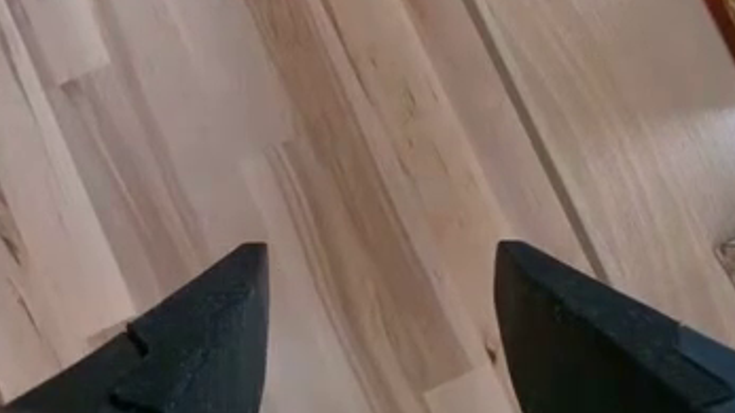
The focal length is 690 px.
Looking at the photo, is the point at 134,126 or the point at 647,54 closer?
the point at 647,54

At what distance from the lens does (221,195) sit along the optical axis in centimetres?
40.7

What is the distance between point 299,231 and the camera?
412mm

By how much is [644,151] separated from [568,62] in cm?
4.7

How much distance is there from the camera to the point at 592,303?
0.274ft

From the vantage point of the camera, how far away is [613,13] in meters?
0.28

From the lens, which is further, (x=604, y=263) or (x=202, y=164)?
(x=202, y=164)

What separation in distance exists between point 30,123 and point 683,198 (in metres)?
0.35

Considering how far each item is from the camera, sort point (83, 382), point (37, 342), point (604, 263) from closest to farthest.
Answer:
point (83, 382)
point (604, 263)
point (37, 342)

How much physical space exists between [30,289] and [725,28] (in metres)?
0.38

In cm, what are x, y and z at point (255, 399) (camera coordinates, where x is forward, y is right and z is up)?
(9.3, -1.5, -2.6)

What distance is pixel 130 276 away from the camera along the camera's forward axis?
399 mm

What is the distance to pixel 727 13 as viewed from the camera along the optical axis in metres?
0.28

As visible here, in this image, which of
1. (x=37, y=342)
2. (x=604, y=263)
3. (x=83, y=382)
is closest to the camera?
(x=83, y=382)

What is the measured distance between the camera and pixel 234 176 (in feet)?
1.34

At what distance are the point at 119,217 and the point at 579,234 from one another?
0.26 meters

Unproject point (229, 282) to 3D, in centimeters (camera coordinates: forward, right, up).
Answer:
(9.0, -1.8, -1.0)

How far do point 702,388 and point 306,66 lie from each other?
37.2 centimetres

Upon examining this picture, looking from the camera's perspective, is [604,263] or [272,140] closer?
[604,263]

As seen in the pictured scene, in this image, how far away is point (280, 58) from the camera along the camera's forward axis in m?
0.41

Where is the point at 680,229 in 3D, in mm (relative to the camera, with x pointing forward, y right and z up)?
(285, 125, -9)

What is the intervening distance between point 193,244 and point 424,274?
0.456 feet

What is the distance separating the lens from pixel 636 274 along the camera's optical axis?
11.10 inches
